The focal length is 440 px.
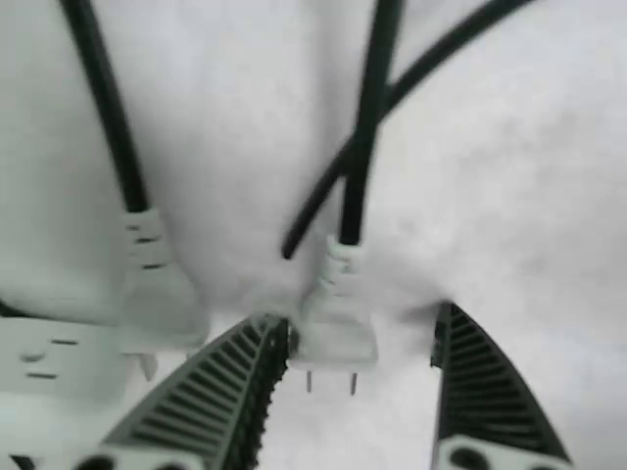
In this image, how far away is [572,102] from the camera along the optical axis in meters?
0.08

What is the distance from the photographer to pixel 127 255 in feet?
0.38

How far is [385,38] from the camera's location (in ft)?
0.24

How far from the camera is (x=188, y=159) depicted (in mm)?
97

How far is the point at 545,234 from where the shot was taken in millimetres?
102

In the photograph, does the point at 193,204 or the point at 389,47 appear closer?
the point at 389,47

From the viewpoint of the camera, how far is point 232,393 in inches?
3.72

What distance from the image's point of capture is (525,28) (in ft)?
0.25

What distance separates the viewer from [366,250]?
4.26 inches

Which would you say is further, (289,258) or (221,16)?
(289,258)

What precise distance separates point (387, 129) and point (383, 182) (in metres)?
0.01

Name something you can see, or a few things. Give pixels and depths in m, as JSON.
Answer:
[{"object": "table", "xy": [508, 196], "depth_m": 0.096}]

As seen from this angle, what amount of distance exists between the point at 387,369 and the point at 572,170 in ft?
0.26

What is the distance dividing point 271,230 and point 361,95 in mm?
42

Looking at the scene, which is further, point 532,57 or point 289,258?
point 289,258

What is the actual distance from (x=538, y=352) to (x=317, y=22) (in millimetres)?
110

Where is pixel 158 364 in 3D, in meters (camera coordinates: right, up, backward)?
(-0.045, -0.041, -0.137)

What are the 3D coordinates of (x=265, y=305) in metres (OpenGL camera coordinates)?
(-0.011, -0.022, -0.126)
